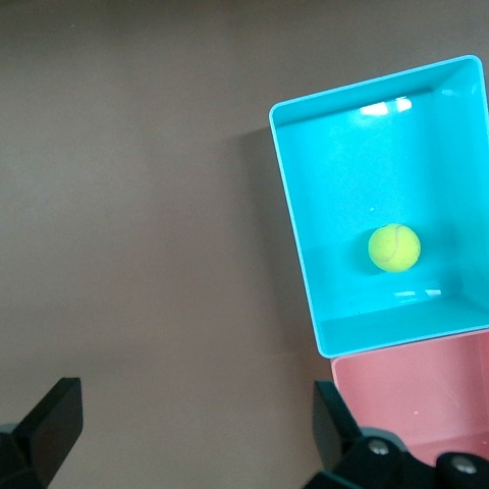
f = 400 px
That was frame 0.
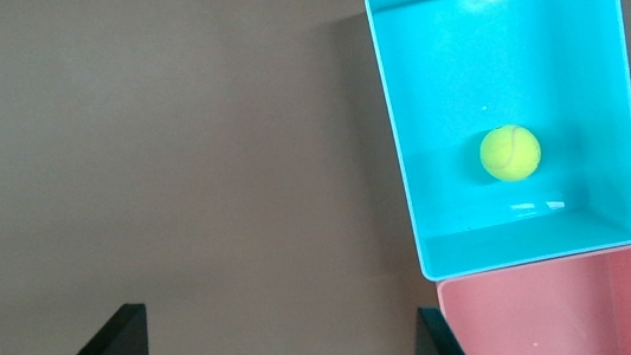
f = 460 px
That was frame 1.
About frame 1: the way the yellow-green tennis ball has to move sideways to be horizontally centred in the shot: left.
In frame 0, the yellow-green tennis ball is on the right.
